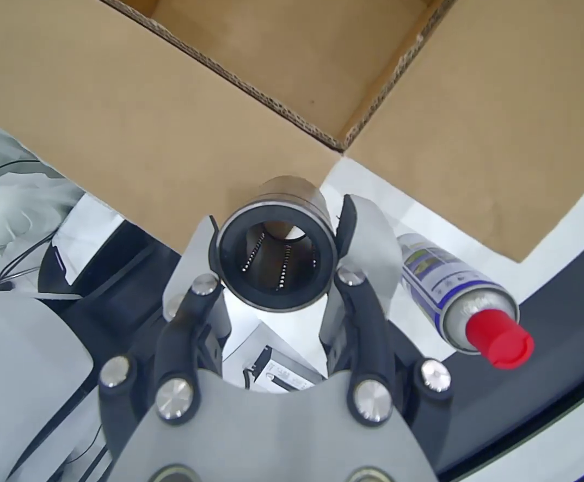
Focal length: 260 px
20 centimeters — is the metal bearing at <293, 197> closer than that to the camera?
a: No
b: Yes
b
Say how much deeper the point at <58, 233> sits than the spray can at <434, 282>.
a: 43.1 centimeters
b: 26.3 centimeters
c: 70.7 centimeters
a
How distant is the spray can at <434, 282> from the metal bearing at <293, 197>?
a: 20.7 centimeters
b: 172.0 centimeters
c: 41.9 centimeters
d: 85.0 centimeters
a
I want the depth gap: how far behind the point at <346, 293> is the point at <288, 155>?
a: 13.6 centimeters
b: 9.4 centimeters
b
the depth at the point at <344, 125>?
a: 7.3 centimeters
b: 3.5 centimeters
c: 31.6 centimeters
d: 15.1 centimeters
c
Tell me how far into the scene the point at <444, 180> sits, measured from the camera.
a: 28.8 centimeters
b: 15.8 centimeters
b
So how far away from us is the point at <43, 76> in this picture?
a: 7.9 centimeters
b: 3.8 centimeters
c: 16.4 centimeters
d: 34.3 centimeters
c
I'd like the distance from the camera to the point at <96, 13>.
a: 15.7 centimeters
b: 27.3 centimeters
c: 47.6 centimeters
a
